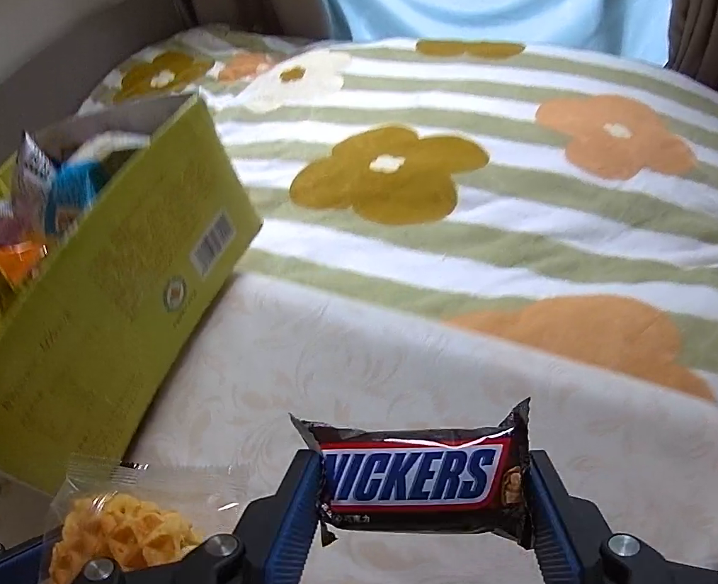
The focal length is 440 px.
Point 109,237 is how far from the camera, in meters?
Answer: 0.194
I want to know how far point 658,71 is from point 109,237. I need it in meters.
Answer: 1.035
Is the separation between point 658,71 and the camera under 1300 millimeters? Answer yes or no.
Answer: yes
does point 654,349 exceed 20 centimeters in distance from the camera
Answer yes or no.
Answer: yes
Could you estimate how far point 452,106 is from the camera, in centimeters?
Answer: 73.5
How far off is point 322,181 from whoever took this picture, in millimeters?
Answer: 660
